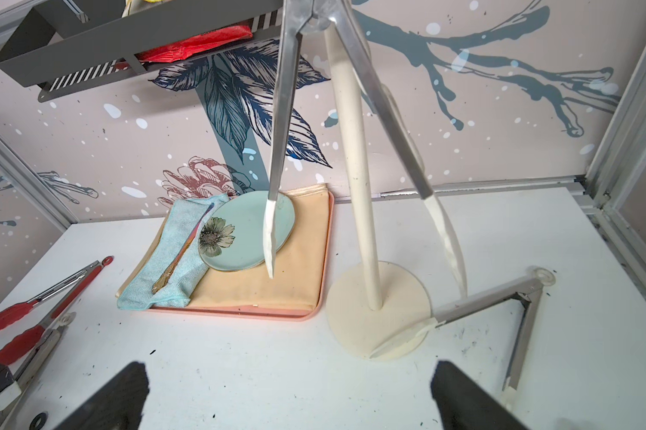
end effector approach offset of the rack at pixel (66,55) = 12.5 in
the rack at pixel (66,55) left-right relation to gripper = left
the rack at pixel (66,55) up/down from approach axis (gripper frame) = 3.5 in up
